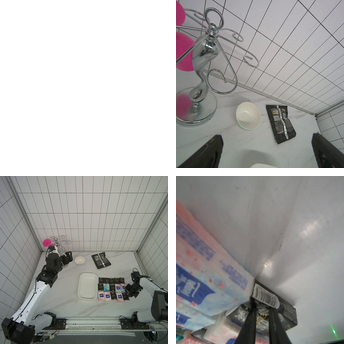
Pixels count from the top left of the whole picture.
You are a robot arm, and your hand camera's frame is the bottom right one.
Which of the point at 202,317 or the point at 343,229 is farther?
the point at 202,317

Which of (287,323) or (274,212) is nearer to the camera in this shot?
(274,212)

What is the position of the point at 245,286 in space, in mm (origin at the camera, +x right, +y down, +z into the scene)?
(-11, 19, 70)

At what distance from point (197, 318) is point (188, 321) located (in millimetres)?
18

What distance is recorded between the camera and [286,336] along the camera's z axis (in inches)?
2.42

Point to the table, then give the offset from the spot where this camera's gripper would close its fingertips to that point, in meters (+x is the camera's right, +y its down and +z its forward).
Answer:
[310,226], offset (0.030, -0.071, -0.034)

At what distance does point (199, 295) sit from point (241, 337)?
0.126 feet

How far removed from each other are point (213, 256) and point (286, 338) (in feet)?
0.22

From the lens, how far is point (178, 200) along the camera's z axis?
0.06 metres

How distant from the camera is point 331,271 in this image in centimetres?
7.8

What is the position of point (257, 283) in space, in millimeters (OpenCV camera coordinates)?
(-2, 21, 90)

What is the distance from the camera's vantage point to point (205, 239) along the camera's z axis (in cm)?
6.2

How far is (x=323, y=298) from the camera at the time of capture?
3.90 inches

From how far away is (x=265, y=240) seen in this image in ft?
0.23

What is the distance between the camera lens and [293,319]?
101mm

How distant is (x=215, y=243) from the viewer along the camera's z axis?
0.07m

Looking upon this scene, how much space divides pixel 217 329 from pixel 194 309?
1.44 inches
